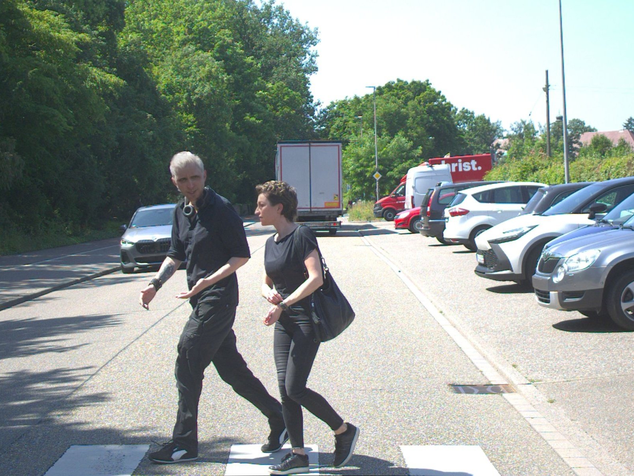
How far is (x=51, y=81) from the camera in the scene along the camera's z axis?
45.7 metres

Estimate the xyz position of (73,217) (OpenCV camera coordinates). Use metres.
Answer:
(-9.35, -0.78, 52.05)

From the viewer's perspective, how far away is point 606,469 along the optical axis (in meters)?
7.81

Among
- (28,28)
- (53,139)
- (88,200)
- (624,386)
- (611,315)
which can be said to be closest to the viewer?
(624,386)

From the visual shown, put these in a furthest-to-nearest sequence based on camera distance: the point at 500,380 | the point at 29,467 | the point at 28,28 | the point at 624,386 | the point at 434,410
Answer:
the point at 28,28, the point at 500,380, the point at 624,386, the point at 434,410, the point at 29,467

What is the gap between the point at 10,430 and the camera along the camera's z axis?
9283 millimetres

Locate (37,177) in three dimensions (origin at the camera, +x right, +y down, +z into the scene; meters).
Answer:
(-10.08, -2.15, 48.94)

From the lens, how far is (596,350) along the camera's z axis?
1310cm

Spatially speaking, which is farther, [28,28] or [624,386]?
[28,28]

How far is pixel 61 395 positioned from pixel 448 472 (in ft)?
13.6

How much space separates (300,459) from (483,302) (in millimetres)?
11861

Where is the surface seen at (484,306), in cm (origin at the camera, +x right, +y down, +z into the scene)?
(228, 92, 1849)

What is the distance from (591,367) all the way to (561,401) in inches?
66.4

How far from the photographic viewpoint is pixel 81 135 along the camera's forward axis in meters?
52.0

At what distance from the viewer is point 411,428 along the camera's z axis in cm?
926

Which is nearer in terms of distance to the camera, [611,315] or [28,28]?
[611,315]

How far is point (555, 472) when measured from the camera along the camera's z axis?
7.76 m

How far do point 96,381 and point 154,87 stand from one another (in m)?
63.0

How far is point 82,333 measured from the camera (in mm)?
16360

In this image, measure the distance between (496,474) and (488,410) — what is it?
2334 millimetres

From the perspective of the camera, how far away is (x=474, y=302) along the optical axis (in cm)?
1921

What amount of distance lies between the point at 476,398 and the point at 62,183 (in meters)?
44.4

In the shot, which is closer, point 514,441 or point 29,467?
point 29,467
